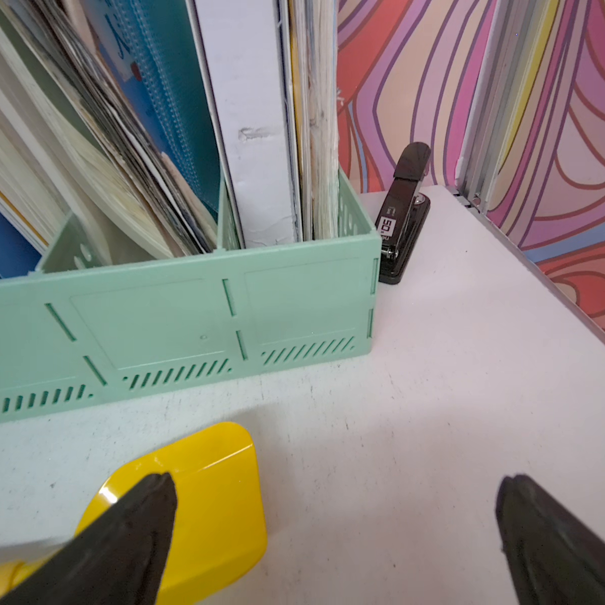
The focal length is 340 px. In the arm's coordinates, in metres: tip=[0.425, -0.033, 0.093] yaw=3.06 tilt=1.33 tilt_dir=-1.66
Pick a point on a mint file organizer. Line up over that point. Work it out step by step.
Mint file organizer: pixel (78, 335)
Going straight down, the gripper lands at: (340, 581)
Offset right in the picture ≈ -0.145 m
Offset up in the picture ≈ 0.089 m
Picture right, in the arm's axes = (cos(yaw), sin(yaw)) = (cos(3.06), sin(3.06)) = (-0.997, 0.082)
Picture up, in the arm's axes = (-sin(yaw), cos(yaw)) = (-0.082, -0.997)
Move = offset right × picture right + offset up × picture up = -0.145 × (-0.997, 0.082) + 0.089 × (-0.082, -0.997) = (0.137, -0.101) m
Goal = tip + move = (0.425, -0.033) + (0.137, -0.101) = (0.562, -0.134) m
Distance to move = √(0.137² + (-0.101)²) = 0.170 m
Lined up already (within 0.02 m)? 0.170 ≥ 0.02, so no
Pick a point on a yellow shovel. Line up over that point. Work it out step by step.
Yellow shovel: pixel (209, 463)
Going straight down, the gripper lands at: (340, 581)
Offset right in the picture ≈ -0.072 m
Offset up in the picture ≈ 0.047 m
Picture right, in the arm's axes = (cos(yaw), sin(yaw)) = (cos(3.06), sin(3.06)) = (-0.997, 0.082)
Picture up, in the arm's axes = (-sin(yaw), cos(yaw)) = (-0.082, -0.997)
Move = offset right × picture right + offset up × picture up = -0.072 × (-0.997, 0.082) + 0.047 × (-0.082, -0.997) = (0.068, -0.053) m
Goal = tip + move = (0.425, -0.033) + (0.068, -0.053) = (0.493, -0.086) m
Distance to move = √(0.068² + (-0.053)²) = 0.086 m
Lined up already (within 0.02 m)? 0.086 ≥ 0.02, so no
